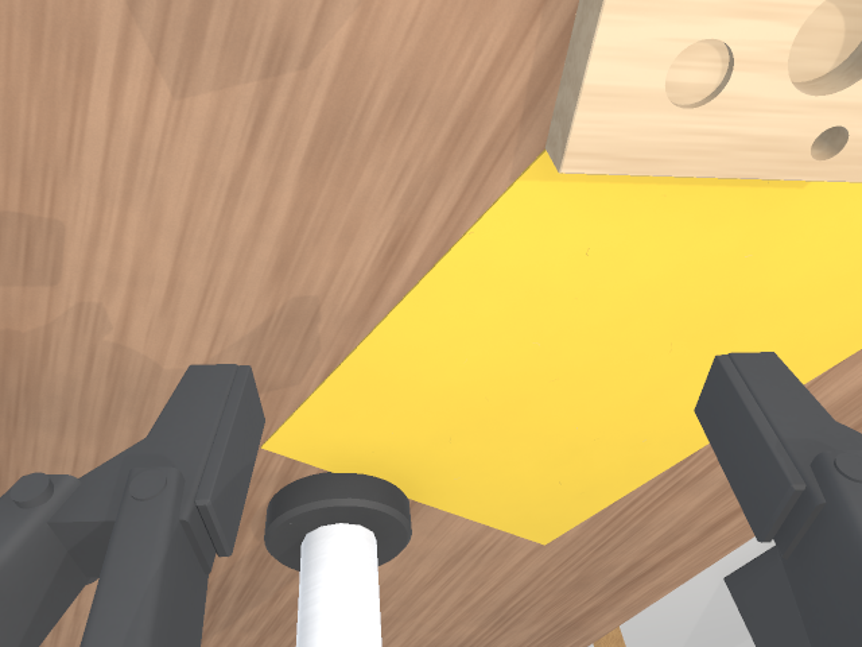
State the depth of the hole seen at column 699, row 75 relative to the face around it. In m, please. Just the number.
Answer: 0.003
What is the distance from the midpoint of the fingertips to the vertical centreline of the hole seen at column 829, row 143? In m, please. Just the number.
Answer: 0.151
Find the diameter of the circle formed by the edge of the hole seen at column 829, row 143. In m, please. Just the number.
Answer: 0.013
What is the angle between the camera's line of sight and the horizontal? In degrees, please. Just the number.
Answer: 47
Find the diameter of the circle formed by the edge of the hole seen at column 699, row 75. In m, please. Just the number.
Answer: 0.022
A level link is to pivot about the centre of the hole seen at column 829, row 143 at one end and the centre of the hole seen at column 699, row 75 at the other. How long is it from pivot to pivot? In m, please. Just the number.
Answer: 0.064
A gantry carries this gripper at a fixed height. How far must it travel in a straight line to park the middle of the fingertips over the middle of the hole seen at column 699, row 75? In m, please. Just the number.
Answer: 0.092
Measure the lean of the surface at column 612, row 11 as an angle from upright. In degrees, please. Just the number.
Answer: 90
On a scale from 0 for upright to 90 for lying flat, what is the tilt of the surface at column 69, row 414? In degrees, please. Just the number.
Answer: 90
